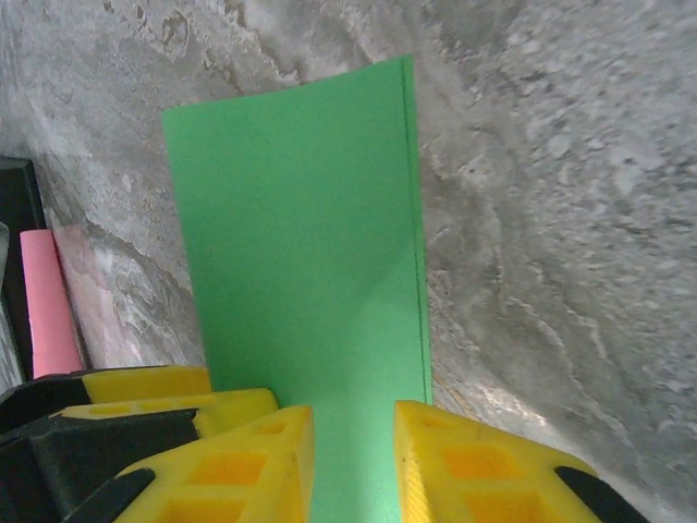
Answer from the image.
Prompt: Which one is closer to the lens, the point at (562, 182) or the sheet near (305, 240), in this image? Tell me briefly.
Response: I'd say the point at (562, 182).

Prompt: Which is more close to camera, the point at (81, 113) or the point at (202, 425)? Tell me briefly.
Response: The closer one is the point at (202, 425).

Prompt: So how far away from us is the point at (369, 255) in this picture? Tell me briefly.
Response: 118 mm.

Prompt: Which is at less depth: the point at (329, 162) or the point at (248, 193)? Tell me briefly.
Response: Going with the point at (329, 162).

Prompt: camera to the point at (554, 142) distance pls
Tell me briefly.
Response: About 80 mm.

Prompt: Roughly how far is the sheet near (305, 240) from the point at (369, 255) in the actual scene? Tell me briefly.
Response: ~25 mm

